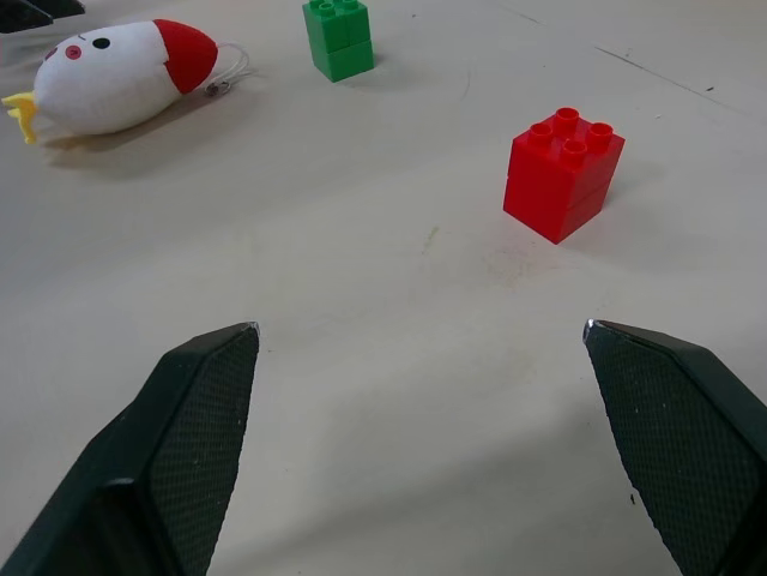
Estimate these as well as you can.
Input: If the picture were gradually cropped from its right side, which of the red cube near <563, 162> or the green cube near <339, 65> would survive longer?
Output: The green cube
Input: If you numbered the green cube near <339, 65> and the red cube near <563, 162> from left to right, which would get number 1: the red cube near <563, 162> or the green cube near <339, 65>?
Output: The green cube
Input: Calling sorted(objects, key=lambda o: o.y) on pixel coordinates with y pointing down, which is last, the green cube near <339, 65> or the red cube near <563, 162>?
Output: The red cube
